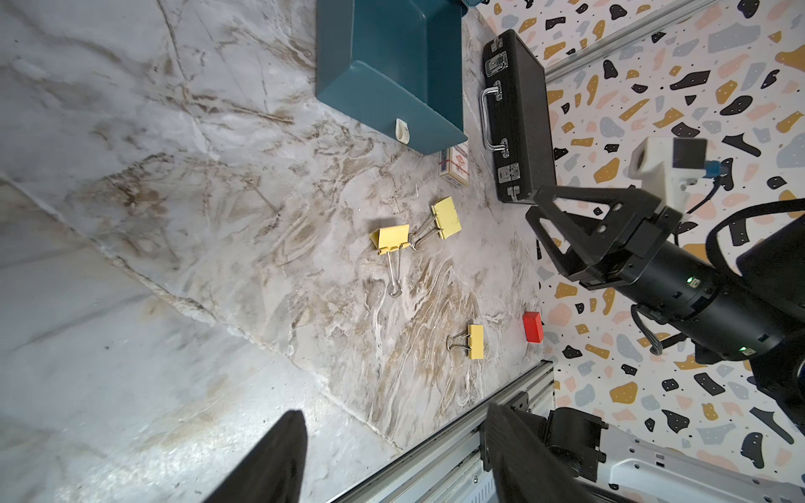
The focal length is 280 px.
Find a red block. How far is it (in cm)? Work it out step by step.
Pixel: (532, 322)
Endpoints: (530, 312), (535, 342)
Size in the image = √((535 − 530)² + (342 − 312)²) = 30 px
Actual size ≈ 6.6 cm
Depth = focal length × actual size / size in the image = 280 × 6.6 / 30 = 61.6 cm
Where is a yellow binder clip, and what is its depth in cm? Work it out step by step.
Pixel: (390, 238)
Endpoints: (388, 227), (399, 295)
Size in the image = √((399 − 388)² + (295 − 227)²) = 69 px
Actual size ≈ 8.1 cm
Depth = focal length × actual size / size in the image = 280 × 8.1 / 69 = 32.9 cm
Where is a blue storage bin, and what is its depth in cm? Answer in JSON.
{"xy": [387, 44], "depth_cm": 36.2}
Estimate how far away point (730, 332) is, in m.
0.22
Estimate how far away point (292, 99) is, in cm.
26.3
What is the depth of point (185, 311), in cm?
19.3
